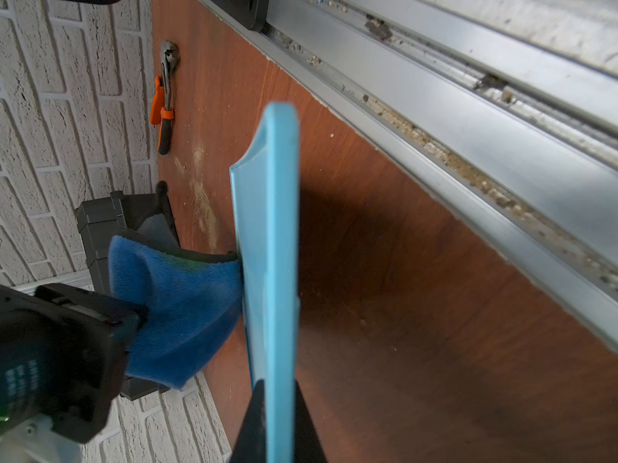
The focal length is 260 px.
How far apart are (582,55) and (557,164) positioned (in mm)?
33

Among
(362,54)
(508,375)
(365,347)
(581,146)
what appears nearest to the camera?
(581,146)

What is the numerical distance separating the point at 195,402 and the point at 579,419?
745 mm

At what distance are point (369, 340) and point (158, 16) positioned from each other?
541 mm

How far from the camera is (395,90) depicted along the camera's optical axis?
0.15 metres

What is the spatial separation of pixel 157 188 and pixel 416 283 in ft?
1.95

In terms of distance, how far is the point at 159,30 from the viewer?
0.41 m

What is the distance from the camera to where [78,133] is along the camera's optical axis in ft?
1.64

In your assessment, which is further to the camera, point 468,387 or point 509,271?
point 468,387

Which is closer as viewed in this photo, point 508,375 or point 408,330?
point 508,375

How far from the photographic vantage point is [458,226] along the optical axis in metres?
0.14

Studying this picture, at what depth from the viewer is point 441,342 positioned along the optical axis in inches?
5.95

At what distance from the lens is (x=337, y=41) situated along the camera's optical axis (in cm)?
16.8

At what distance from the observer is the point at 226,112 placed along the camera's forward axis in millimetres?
295

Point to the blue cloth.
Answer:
(175, 309)

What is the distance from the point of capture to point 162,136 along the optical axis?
1.518 feet

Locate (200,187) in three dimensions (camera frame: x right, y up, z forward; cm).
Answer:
(-18.4, 6.9, 41.7)

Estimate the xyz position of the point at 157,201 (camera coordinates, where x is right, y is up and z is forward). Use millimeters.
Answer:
(-344, 62, 550)
